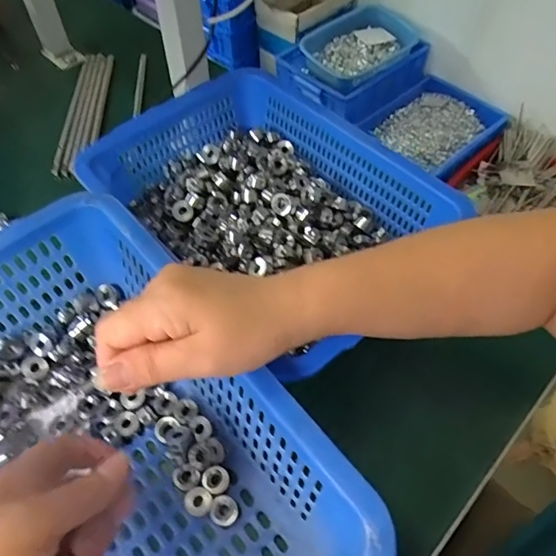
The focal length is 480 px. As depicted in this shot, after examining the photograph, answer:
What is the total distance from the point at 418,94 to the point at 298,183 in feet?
5.01

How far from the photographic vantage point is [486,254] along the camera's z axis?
315 millimetres

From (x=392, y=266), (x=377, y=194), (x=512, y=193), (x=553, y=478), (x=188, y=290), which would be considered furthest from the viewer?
(x=512, y=193)

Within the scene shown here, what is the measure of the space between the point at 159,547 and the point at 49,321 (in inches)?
8.35

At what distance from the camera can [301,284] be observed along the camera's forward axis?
28.2 centimetres

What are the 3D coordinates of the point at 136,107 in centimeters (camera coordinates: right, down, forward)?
(-18.7, -22.5, 63.3)

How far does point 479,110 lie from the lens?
66.10 inches

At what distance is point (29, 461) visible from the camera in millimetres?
277

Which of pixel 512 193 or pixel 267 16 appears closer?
pixel 512 193

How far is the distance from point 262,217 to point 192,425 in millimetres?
192

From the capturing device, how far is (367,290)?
0.968 feet

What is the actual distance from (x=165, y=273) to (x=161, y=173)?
273 mm

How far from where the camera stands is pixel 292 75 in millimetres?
1649

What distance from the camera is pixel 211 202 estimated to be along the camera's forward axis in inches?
17.82

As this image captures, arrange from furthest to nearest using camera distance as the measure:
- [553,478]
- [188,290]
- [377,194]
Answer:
[553,478] > [377,194] > [188,290]

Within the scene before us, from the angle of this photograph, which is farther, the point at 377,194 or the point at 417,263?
the point at 377,194

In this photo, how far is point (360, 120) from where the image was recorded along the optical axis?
5.404ft

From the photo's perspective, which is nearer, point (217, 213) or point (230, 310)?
point (230, 310)

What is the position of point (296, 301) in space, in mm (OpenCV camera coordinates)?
(11, 14, 279)

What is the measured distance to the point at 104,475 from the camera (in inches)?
10.72

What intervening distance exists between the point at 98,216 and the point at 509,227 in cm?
31.3

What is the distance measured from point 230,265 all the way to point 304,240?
7.1 cm

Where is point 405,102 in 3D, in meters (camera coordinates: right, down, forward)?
(0.470, -0.646, 1.764)
